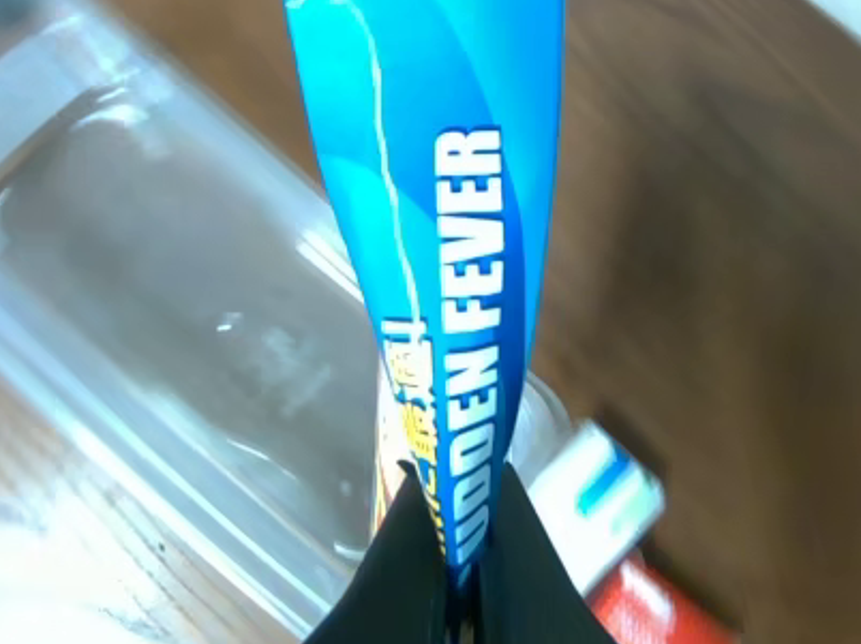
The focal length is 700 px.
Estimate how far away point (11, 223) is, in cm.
36.7
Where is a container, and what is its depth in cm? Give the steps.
Pixel: (31, 170)
Opposite edges: (34, 403), (265, 142)
Size in the image = √((265 - 34)² + (403 - 142)²) = 349 px
Actual size ≈ 18.1 cm
Distance from the camera = focal length × actual size / size in the image = 700 × 18.1 / 349 = 36.3 cm
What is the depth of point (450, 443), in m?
0.068
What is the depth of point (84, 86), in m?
0.389
